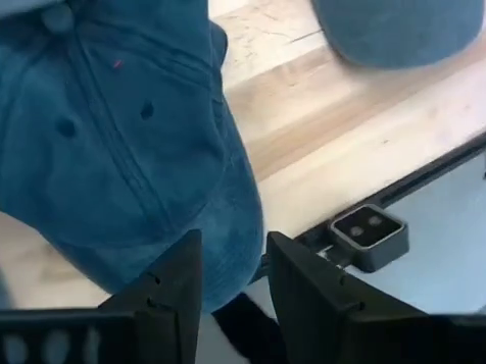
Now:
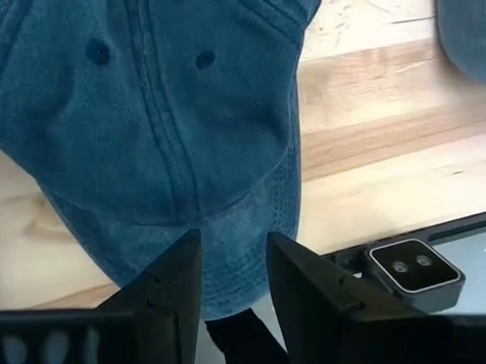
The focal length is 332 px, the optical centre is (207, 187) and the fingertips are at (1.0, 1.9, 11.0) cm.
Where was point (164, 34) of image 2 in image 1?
[113, 99]
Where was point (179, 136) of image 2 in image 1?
[143, 174]
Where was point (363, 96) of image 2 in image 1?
[285, 102]
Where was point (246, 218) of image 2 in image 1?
[212, 222]
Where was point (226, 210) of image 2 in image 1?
[193, 220]
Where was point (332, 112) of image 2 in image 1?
[263, 121]
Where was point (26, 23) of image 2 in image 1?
[12, 121]
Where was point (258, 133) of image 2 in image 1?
[201, 155]
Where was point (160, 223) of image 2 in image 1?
[143, 242]
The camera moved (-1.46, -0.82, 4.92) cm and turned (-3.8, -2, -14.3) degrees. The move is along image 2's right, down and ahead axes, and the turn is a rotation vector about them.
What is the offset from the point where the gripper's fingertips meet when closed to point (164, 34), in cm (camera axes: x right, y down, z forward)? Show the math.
In image 1: (113, 99)
Lens distortion: small
Corrected for the turn = (113, 99) rotated by (3.8, 2, 14.3) degrees = (151, 56)
Shift in y = 56 - 34 = 22 px
Pixels from centre = 56 - 187 = -131 px
Depth = (focal length * move down - pixels from centre * move ahead) / shift = (332 * (-0.82) - (-131) * 4.92) / 22 = (-272.24 - (-644.52)) / 22 = 372.28 / 22 = 16.9 cm
Right of the camera = (x - centre x) * depth / focal length = (164 - 207) * 16.9 / 332 = -2.2 cm
Down from the camera = (y - centre y) * depth / focal length = (34 - 187) * 16.9 / 332 = -7.8 cm
From the fingertips = (right, down, depth) - fingertips = (-2.2, -7.8, 16.9) - (1.0, 1.9, 11.0) = (-3.2, -9.7, 5.9) cm
Is that point where the fingertips would close? no
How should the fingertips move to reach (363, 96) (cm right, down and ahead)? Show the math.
In image 1: (285, 102)
Lens distortion: small
Corrected for the turn = (285, 102) rotated by (3.8, 2, 14.3) degrees = (321, 102)
Shift in x = 321 - 363 = -42 px
Pixels from centre = 321 - 207 = 114 px
Depth = (focal length * move right - pixels from centre * move ahead) / shift = (332 * (-1.46) - 114 * 4.92) / (-42) = (-484.72 - 560.88) / (-42) = -1045.6 / (-42) = 24.9 cm
Right of the camera ~ 11.9 cm
Down from the camera ~ -6.9 cm
From the fingertips = (right, down, depth) - fingertips = (11.9, -6.9, 24.9) - (1.0, 1.9, 11.0) = (10.9, -8.8, 13.9) cm
Is that point where the fingertips would close? no
